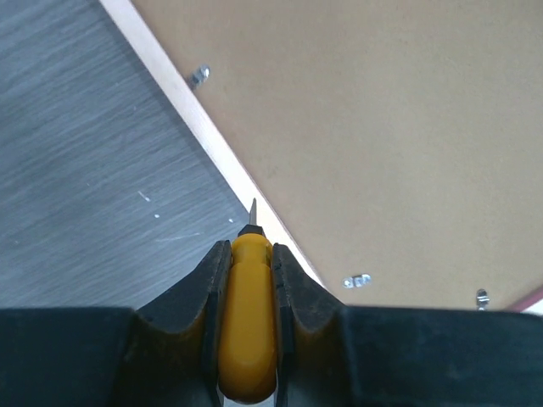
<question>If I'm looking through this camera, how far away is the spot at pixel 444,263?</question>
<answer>Approx. 31.1 cm.</answer>
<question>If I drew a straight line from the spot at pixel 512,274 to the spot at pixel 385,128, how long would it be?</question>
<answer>Approx. 18.0 cm.</answer>
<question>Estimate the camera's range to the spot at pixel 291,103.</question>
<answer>Approx. 26.1 cm.</answer>
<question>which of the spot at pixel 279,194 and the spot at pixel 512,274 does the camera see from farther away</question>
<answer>The spot at pixel 512,274.</answer>
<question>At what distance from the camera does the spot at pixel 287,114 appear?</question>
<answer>Approx. 26.3 cm.</answer>
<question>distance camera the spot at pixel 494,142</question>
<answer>Approx. 29.0 cm.</answer>
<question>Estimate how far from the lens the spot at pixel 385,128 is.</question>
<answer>Approx. 27.5 cm.</answer>
